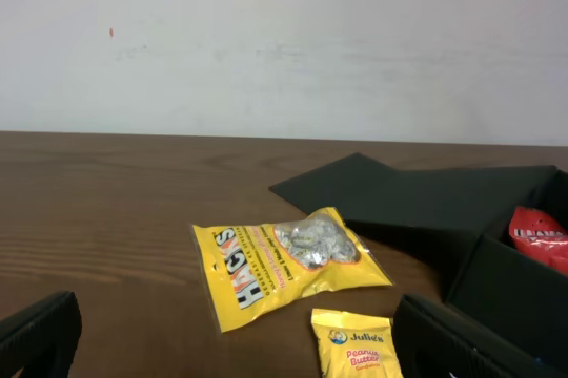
Which way and how far, horizontally and vertically, to line the fingers up with the yellow bag at (356, 348)?
(A) 8.7 centimeters left / 13.6 centimeters down (B) 8.7 centimeters right / 13.6 centimeters down (C) 8.7 centimeters left / 13.6 centimeters up (D) 8.7 centimeters right / 13.6 centimeters up
(B) 8.7 centimeters right / 13.6 centimeters down
Estimate depth: the crinkled yellow packet at (271, 263).
(A) 4.5 centimeters (B) 30.1 centimeters (C) 8.5 centimeters (D) 16.0 centimeters
(B) 30.1 centimeters
How far in front of the tool tip does the yellow bag at (356, 348) sit along the gripper's axis, ignoring sideways offset?
(A) 9.7 centimeters (B) 5.4 centimeters
(A) 9.7 centimeters
Give the lateral move that would center the gripper on the crinkled yellow packet at (271, 263).
(A) 3.3 centimeters right (B) 3.3 centimeters left
(A) 3.3 centimeters right
